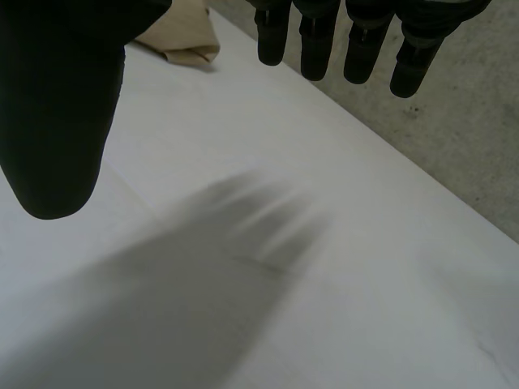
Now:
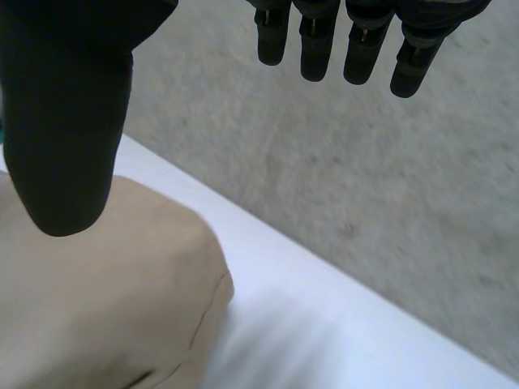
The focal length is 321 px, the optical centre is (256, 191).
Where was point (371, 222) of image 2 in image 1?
[434, 103]
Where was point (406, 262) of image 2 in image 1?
[458, 143]
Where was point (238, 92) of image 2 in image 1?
out of view
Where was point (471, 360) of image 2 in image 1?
[490, 224]
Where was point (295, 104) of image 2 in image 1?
out of view
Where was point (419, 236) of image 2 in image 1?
[478, 119]
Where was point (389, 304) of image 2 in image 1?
[432, 176]
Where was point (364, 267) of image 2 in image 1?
[417, 144]
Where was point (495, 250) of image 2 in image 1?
out of view
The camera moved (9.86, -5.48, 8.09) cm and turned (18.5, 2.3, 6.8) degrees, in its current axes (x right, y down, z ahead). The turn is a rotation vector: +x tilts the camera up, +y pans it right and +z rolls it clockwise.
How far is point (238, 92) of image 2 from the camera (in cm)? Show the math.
Same point in image 1: out of view, so can't triangulate
Depth ≈ 62.8 cm
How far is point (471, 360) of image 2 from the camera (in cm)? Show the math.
Same point in image 1: (490, 224)
Lens distortion: small
With the camera's turn undone = (490, 224) rotated by (-18.5, -2.3, -6.8) degrees = (496, 303)
Parallax in y = 303 - 360 = -57 px
Pixels from centre = 303 - 191 = 112 px
Depth = (focal length * move down - pixels from centre * move ahead) / parallax = (321 * (-5.48) - 112 * 8.09) / (-57) = (-1759.08 - 906.08) / (-57) = -2665.16 / (-57) = 46.8 cm
